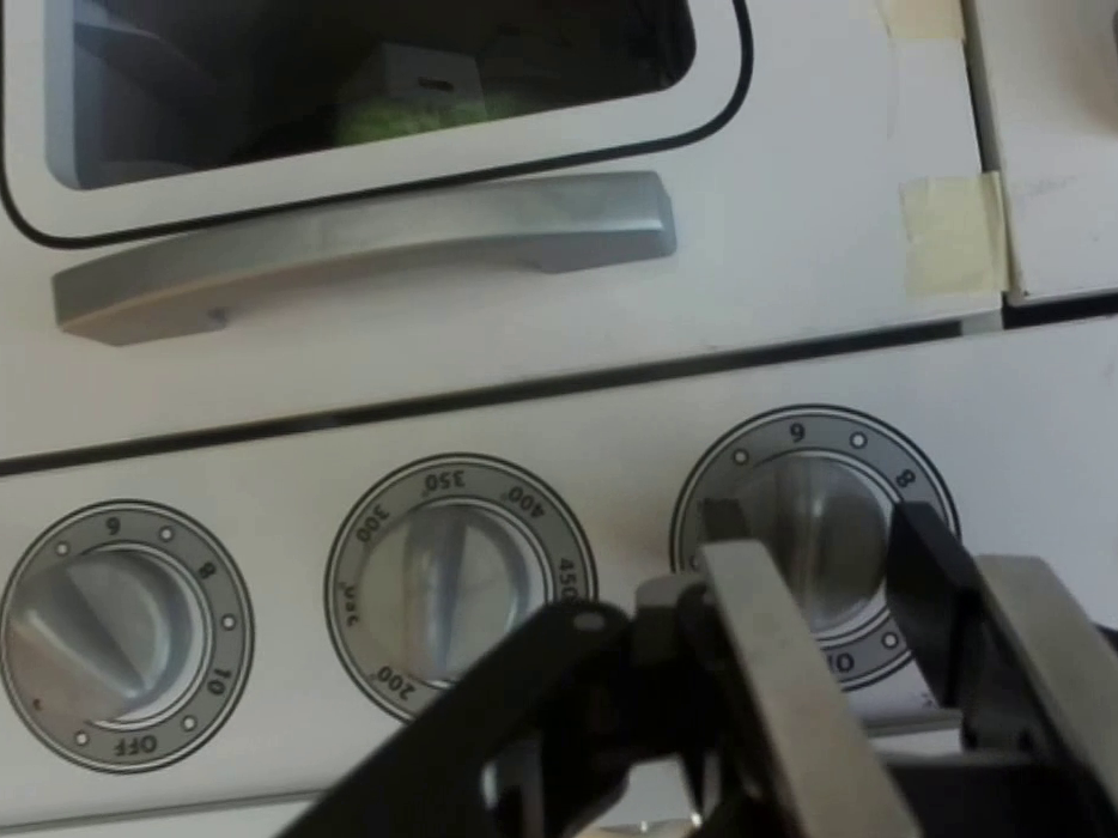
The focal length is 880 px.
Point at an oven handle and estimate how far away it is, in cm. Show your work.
Position in the image: (585, 219)
Endpoints: (55, 304), (669, 202)
Apparent span = sqrt((669 - 55)^2 + (304 - 202)^2) = 622 px
Real span: about 11.8 cm
Distance from the camera = focal length * real span / apparent span = 880 * 11.8 / 622 = 16.7 cm
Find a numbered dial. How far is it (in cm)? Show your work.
Position in the image: (462, 546)
Endpoints: (334, 640), (555, 494)
Apparent span = sqrt((555 - 334)^2 + (640 - 494)^2) = 265 px
Real span: about 5.4 cm
Distance from the camera = focal length * real span / apparent span = 880 * 5.4 / 265 = 17.9 cm
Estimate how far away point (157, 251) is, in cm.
16.0
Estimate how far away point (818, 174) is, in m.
0.174
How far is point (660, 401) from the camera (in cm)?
17.7
